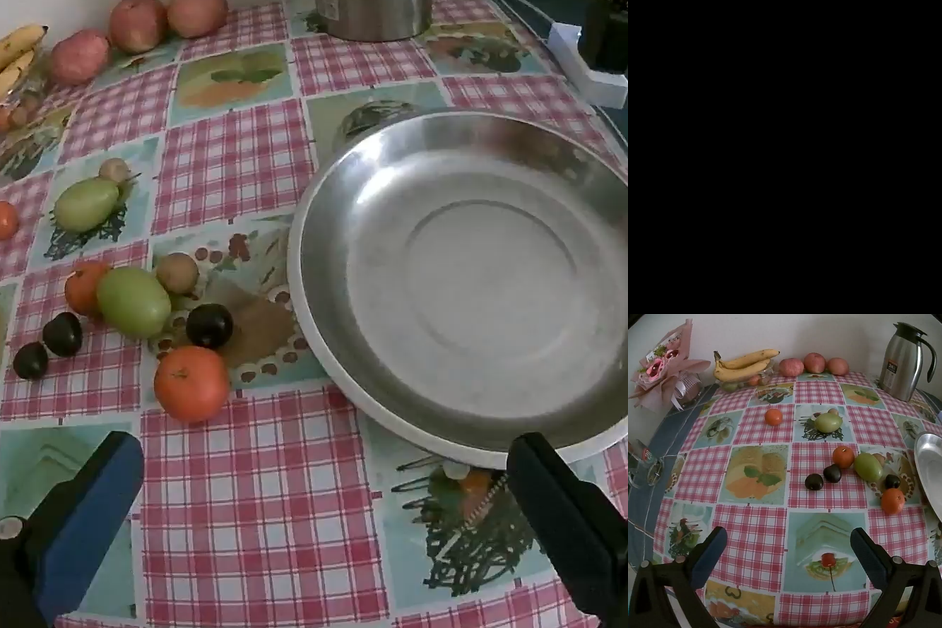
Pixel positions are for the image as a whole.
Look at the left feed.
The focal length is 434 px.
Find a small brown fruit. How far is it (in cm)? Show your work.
Location: (176, 273)
Endpoints: (176, 252), (176, 296)
Apparent span = 296 - 252 = 44 px
Actual span ≈ 2.6 cm
Depth = focal length × actual span / apparent span = 434 × 2.6 / 44 = 25.6 cm
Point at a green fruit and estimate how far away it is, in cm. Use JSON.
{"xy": [134, 301], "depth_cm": 22.5}
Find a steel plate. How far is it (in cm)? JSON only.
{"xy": [488, 279], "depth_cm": 24.1}
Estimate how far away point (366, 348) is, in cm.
22.7
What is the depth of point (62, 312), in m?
0.27
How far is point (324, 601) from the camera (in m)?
0.17
